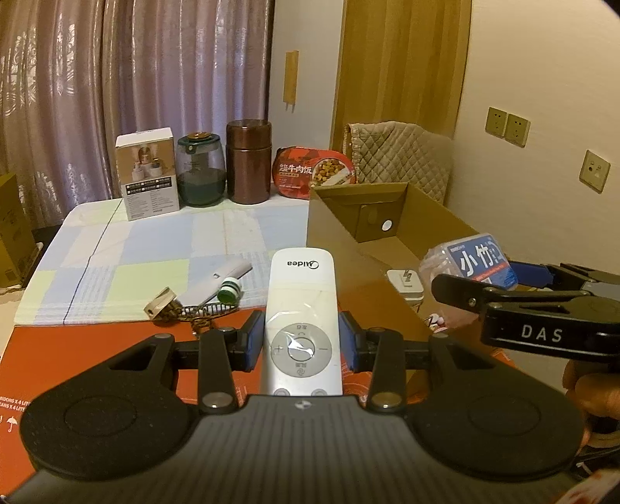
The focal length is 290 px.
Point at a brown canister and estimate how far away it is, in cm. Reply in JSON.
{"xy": [248, 137], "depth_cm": 61.0}
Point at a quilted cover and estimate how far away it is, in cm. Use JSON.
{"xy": [392, 151], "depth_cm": 80.6}
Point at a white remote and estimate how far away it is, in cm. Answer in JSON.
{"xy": [302, 340], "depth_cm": 14.2}
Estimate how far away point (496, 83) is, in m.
0.681
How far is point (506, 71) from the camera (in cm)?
62.4
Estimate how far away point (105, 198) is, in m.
1.347
